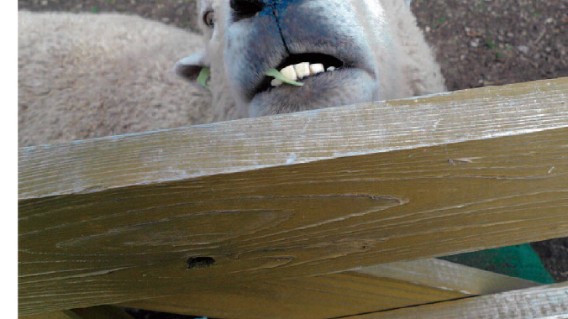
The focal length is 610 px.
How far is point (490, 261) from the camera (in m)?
0.621
